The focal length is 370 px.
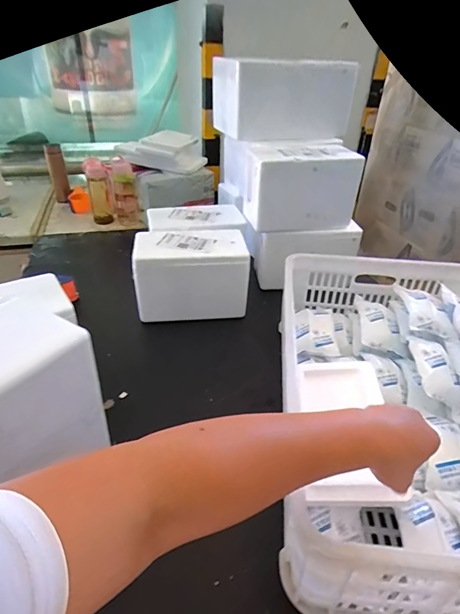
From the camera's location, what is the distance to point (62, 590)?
161 mm

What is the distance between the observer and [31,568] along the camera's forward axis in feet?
0.515

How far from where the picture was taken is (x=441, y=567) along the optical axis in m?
0.335

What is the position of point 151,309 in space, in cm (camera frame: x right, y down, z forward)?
(-18.0, 0.5, 85.1)

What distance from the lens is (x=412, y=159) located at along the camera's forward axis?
4.769 ft

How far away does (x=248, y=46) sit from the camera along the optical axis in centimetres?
129.0

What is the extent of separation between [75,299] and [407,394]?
772 mm

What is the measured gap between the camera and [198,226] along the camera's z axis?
3.040 ft

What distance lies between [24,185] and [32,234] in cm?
81.1

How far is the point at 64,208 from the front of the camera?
1.389 m

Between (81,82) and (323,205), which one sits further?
(81,82)

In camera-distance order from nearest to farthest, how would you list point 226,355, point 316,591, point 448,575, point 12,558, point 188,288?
point 12,558
point 448,575
point 316,591
point 188,288
point 226,355

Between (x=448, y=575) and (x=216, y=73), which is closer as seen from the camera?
(x=448, y=575)

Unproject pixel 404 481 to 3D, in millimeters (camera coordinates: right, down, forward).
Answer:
(171, 171, 366)

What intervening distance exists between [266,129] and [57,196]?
3.112 ft

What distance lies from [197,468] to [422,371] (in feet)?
1.768

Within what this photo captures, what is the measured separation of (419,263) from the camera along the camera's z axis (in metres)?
0.788

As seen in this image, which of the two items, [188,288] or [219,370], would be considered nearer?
[188,288]

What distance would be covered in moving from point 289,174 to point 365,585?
0.724m

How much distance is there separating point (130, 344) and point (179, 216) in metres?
0.349

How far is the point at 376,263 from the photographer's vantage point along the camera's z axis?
0.796 m

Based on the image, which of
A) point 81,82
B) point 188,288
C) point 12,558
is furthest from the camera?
point 81,82

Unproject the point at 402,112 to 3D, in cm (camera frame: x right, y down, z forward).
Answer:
(67.5, -75.9, 145.6)
